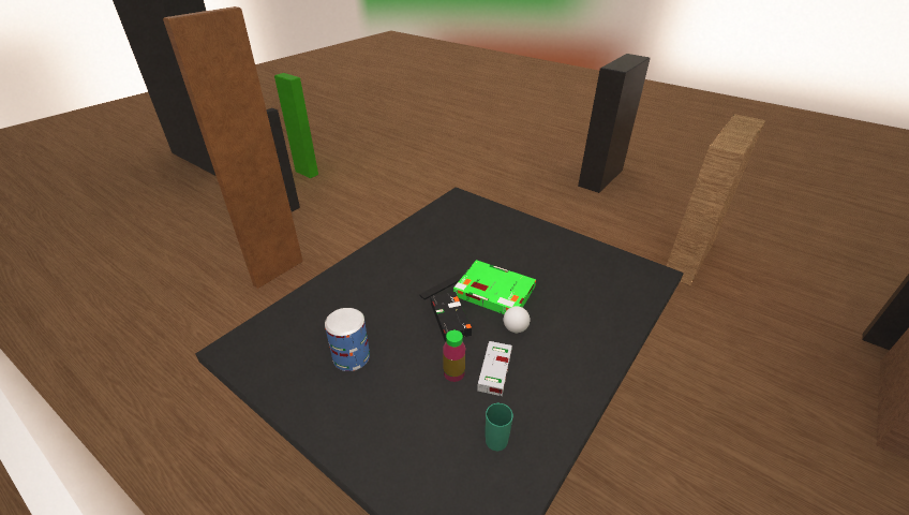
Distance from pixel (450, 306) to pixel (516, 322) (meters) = 0.15
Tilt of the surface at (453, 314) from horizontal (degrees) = 0
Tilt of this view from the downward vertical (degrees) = 53
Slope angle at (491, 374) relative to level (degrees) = 0
